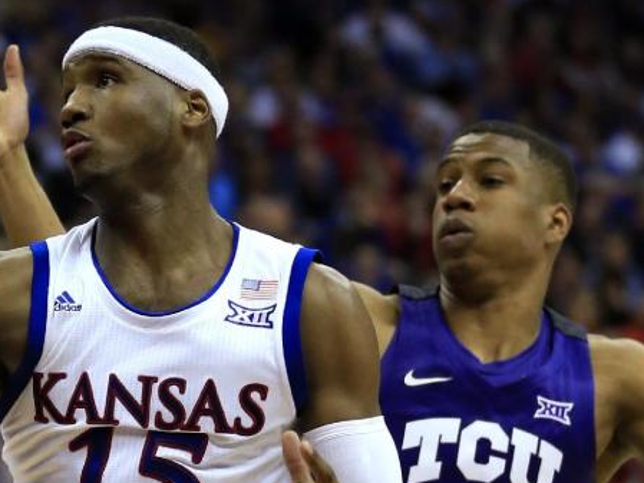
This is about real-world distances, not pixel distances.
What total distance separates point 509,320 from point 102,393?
1716mm

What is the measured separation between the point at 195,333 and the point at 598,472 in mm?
1749

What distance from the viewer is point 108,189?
420 centimetres

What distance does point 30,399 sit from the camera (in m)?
4.03

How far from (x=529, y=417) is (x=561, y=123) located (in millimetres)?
13426

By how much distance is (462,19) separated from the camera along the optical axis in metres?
19.5

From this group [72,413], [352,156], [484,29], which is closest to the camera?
[72,413]

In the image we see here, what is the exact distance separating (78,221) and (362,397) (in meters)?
9.25

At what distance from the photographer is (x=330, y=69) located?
17.2 meters

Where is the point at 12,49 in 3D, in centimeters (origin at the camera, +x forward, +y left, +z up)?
(525, 82, 51)

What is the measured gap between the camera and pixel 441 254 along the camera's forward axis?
5.35 metres

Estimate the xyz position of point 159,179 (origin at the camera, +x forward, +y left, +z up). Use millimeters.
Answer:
(4267, 349, 133)

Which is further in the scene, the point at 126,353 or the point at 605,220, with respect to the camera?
the point at 605,220

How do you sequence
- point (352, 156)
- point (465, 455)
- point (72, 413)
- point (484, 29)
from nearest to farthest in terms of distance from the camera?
point (72, 413)
point (465, 455)
point (352, 156)
point (484, 29)

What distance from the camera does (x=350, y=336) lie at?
163 inches

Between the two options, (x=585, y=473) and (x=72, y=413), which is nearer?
(x=72, y=413)

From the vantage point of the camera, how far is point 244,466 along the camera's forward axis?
13.2 feet

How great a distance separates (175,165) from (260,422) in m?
0.62

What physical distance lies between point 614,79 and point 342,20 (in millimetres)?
2946

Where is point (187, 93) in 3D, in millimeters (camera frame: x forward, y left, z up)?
(4339, 295, 323)

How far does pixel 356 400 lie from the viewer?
410cm

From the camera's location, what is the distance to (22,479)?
4.06 metres

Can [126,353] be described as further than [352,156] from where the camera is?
No
